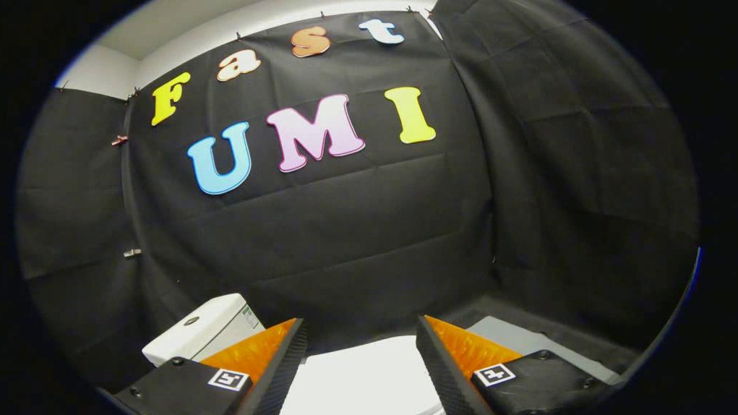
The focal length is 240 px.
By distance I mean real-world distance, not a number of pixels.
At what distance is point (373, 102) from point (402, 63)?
0.327m

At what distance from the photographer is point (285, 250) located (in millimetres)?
843

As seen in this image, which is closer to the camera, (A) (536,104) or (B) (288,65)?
(A) (536,104)

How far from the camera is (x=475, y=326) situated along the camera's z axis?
2.613ft

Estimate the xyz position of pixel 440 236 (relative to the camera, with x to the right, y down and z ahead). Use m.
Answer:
(0.283, 0.126, 0.898)

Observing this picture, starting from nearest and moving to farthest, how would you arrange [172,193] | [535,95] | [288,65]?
[535,95] → [172,193] → [288,65]

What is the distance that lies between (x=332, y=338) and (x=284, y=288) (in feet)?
1.108

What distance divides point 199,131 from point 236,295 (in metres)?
0.886

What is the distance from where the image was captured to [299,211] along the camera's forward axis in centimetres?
84.1

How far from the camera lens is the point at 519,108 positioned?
0.711m

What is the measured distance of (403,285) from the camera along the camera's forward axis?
2.911 ft

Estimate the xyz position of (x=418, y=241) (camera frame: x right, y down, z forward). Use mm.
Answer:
(192, 146, 888)

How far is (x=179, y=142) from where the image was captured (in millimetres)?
828

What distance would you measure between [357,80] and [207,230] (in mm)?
968

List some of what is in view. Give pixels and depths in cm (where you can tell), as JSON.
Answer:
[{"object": "toilet lid", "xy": [355, 387]}, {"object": "tank", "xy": [199, 329], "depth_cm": 28.6}]

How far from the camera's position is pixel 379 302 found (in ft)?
2.895

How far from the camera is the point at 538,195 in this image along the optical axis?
717 millimetres

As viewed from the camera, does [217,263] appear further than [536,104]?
Yes
